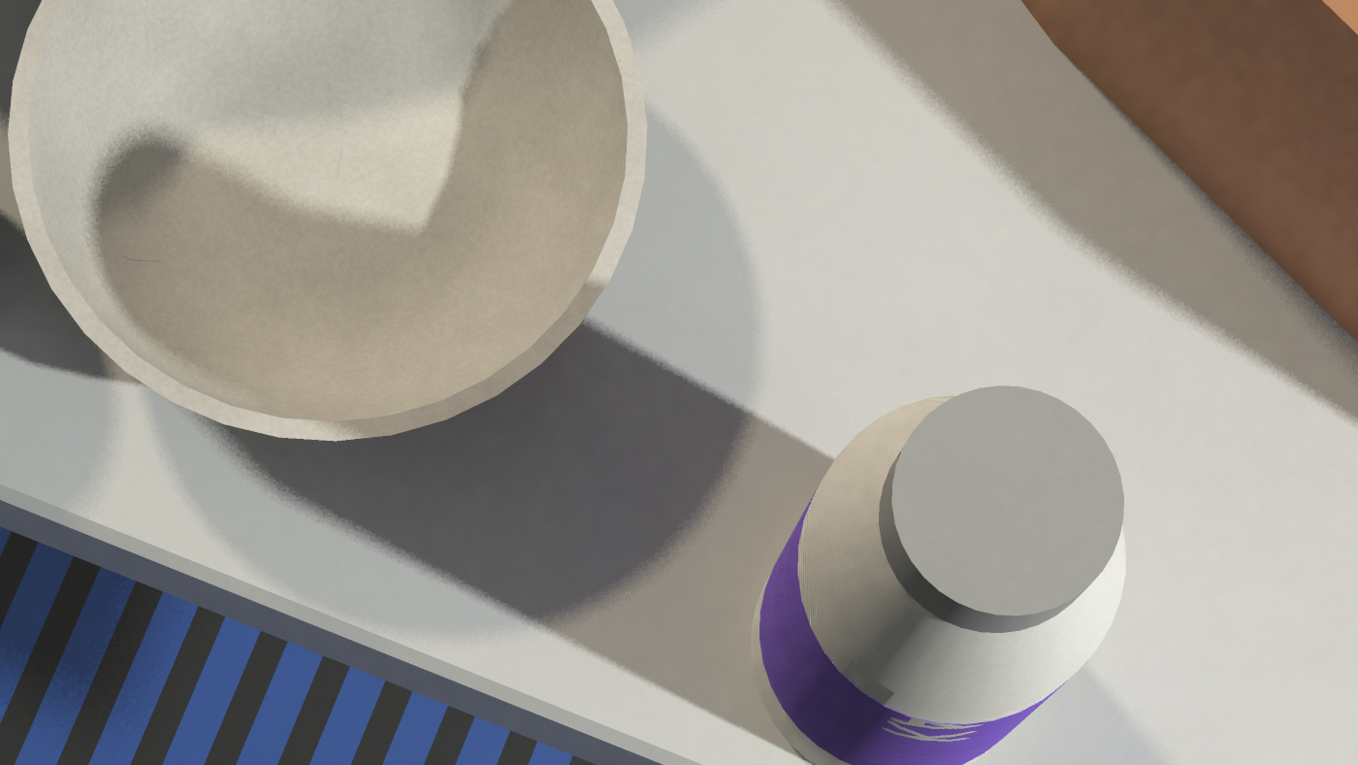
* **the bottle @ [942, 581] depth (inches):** 19.3
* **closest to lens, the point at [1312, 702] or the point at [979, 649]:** point at [979, 649]
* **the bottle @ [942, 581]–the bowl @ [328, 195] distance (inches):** 6.2
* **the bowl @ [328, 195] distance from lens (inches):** 24.0
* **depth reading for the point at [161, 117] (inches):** 23.9
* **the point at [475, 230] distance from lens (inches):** 24.0
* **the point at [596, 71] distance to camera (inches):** 23.6
